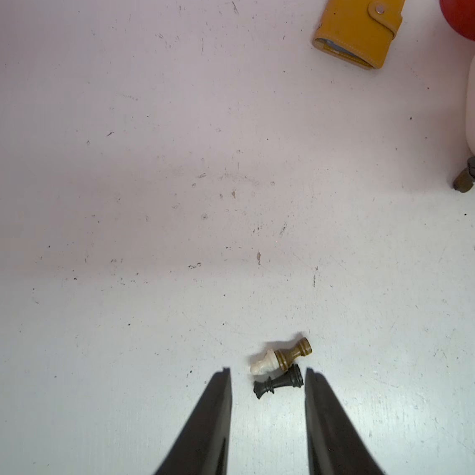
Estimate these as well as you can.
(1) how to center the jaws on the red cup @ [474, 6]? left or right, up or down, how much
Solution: right: 224 millimetres, up: 154 millimetres
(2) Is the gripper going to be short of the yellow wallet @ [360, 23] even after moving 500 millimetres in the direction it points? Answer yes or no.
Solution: no
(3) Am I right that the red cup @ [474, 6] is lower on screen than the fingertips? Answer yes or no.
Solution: no
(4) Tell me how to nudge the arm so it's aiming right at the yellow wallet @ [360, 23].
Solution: right: 100 millimetres, up: 137 millimetres
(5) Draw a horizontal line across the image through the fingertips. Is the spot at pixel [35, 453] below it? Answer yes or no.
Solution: yes
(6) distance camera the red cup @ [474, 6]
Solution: about 299 millimetres
